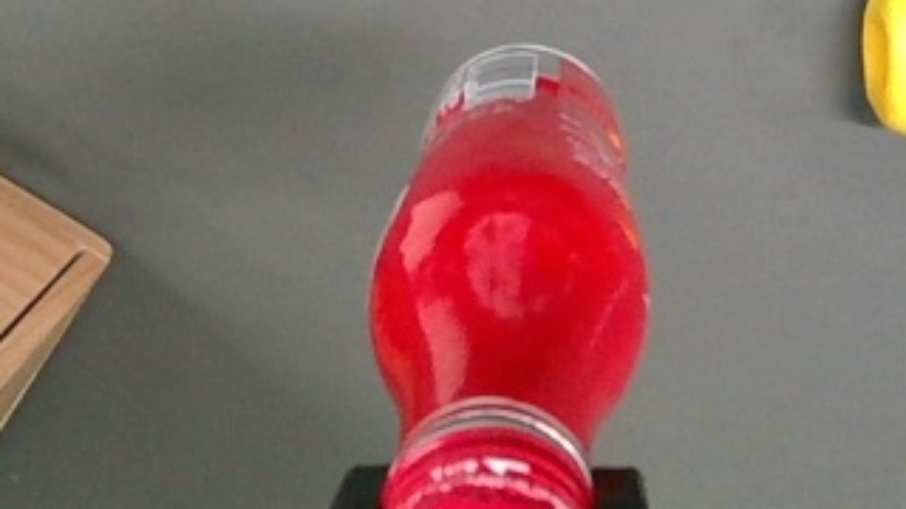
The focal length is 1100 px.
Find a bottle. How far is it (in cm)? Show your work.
Pixel: (511, 284)
Edges: (377, 357), (638, 357)
Size in pixels = 638 - 377 = 261 px
Real size: about 4.3 cm
Distance = focal length * real size / size in pixels = 1100 * 4.3 / 261 = 18.1 cm
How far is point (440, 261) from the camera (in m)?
0.176
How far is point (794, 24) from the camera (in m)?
0.571
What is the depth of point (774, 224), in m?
0.616
